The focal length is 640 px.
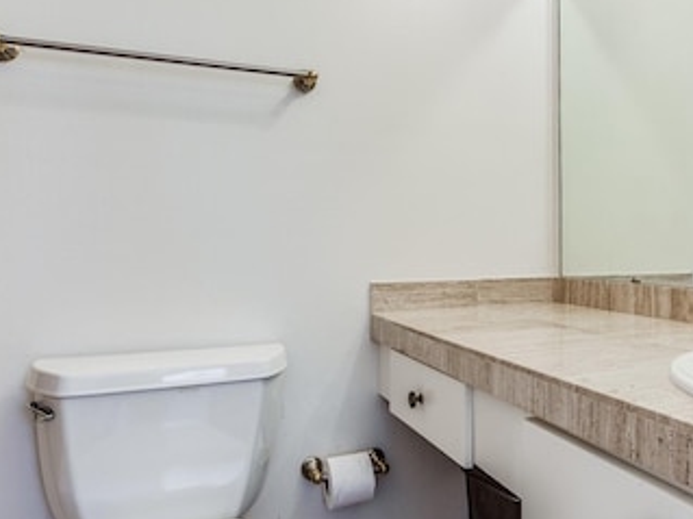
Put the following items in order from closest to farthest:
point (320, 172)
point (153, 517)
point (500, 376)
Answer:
1. point (500, 376)
2. point (153, 517)
3. point (320, 172)

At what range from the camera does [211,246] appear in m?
1.59

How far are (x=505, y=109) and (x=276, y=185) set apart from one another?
0.71 metres

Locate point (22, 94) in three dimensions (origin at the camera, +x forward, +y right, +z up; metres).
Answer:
(1.49, -0.67, 0.35)

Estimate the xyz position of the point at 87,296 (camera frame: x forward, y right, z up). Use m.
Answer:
(1.53, -0.55, -0.08)

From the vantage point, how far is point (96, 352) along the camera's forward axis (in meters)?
1.53

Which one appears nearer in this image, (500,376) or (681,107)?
(500,376)

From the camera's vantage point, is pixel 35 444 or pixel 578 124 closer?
pixel 35 444

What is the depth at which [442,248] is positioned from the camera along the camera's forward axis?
176 cm

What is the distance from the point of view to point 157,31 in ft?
5.11

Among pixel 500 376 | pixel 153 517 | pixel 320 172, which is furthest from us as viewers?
pixel 320 172

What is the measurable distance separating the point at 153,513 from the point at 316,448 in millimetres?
429

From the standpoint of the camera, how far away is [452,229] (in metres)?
1.77

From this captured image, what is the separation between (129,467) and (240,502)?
24 centimetres

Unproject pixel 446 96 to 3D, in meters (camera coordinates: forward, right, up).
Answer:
(1.76, 0.29, 0.46)

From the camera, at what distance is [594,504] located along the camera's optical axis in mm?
809

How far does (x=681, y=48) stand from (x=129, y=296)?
148 centimetres

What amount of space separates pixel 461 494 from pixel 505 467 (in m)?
0.78

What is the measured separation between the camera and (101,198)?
5.03ft

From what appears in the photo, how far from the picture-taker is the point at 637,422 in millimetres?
717

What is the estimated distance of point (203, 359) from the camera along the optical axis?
144 centimetres

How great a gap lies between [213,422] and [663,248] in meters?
1.16

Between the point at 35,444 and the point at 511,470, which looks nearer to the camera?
the point at 511,470
